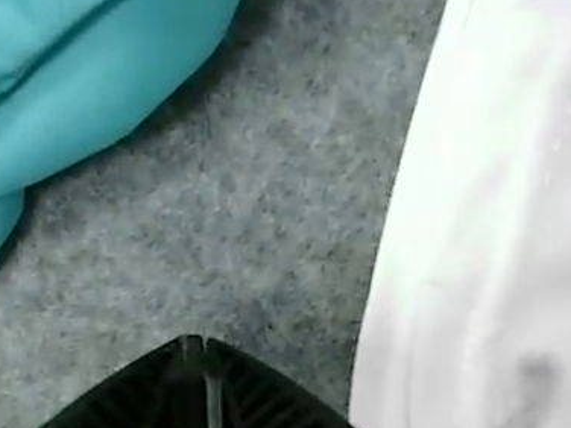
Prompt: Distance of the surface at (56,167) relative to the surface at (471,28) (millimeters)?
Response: Just about 80 mm.

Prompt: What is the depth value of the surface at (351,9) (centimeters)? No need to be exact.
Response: Around 14 cm.

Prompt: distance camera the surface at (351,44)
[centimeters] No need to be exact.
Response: It's 14 cm away.

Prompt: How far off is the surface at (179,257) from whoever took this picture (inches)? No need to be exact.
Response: Somewhere near 5 in.

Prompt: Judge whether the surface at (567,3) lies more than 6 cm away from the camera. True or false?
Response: true

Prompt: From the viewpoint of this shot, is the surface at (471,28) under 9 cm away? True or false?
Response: false

